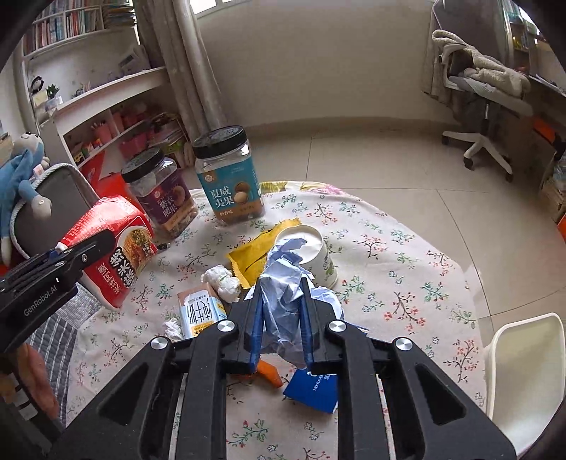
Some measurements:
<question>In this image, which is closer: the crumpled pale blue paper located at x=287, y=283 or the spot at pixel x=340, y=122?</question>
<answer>crumpled pale blue paper located at x=287, y=283</answer>
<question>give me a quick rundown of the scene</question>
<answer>A table with a floral cloth is covered with jars, packets and crumpled wrappers, and a black gripper reaches in from the bottom. Another black gripper comes in from the left, by a red packet. Behind the table are shelves, a curtain, a tiled floor and an office chair.</answer>
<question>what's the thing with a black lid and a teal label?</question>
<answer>a plastic jar</answer>
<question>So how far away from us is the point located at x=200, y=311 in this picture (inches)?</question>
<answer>9.1</answer>
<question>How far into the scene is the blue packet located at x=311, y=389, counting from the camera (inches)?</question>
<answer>6.7</answer>
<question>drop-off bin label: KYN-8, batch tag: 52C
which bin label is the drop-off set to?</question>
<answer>KYN-8</answer>
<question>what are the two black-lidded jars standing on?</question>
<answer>the table with the floral cloth</answer>
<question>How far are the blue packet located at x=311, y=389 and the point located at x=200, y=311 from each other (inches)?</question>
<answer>6.0</answer>
